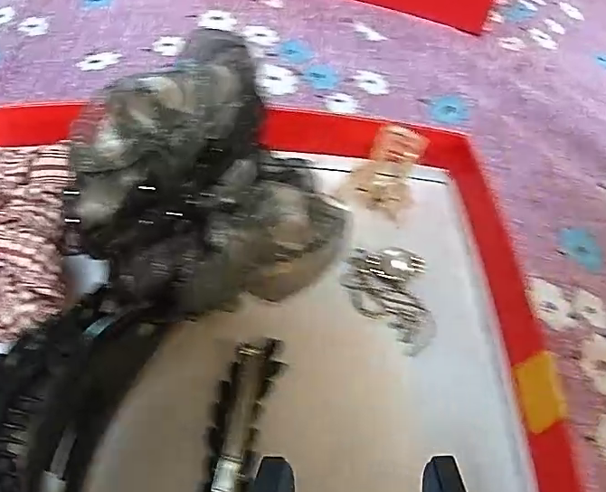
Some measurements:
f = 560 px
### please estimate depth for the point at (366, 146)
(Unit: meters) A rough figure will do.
0.25 meters

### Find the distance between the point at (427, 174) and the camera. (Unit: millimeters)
258 millimeters

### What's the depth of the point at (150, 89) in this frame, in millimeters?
179 millimeters

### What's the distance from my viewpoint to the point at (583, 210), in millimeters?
278 millimeters

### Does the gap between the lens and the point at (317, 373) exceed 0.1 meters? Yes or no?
yes

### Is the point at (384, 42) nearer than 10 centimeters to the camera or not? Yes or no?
no

